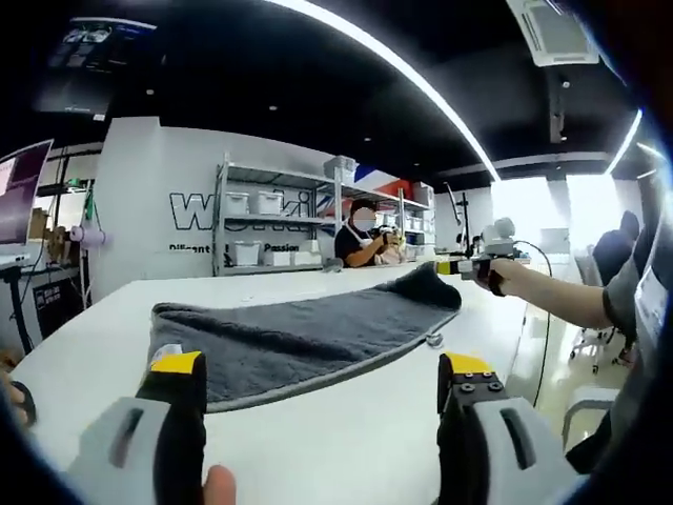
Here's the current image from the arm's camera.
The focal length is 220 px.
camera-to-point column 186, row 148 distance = 2.4 m
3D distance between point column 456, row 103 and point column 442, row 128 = 0.8 m
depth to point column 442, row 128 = 3.2 m
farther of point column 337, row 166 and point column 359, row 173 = point column 359, row 173
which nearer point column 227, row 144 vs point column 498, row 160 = point column 227, row 144
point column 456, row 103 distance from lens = 2.4 m
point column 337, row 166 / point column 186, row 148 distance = 2.3 m
